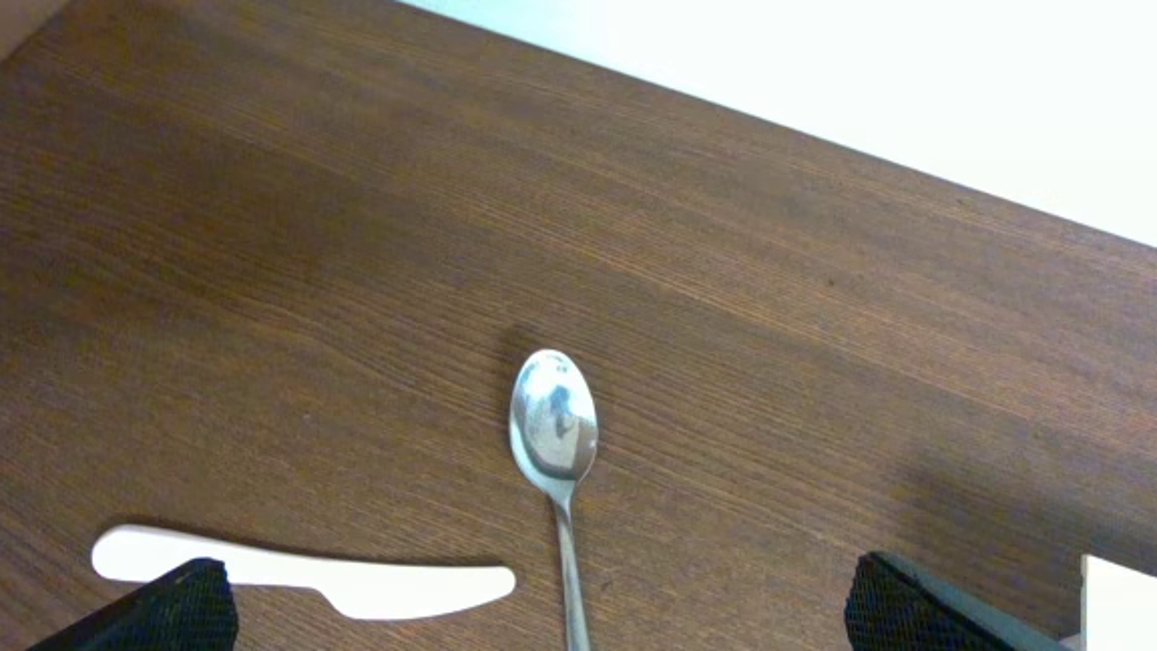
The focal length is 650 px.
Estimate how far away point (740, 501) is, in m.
0.304
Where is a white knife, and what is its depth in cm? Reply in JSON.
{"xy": [376, 591], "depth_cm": 27.6}
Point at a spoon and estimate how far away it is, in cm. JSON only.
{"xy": [551, 412], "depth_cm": 29.6}
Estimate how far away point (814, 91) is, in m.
0.389
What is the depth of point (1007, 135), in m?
0.368
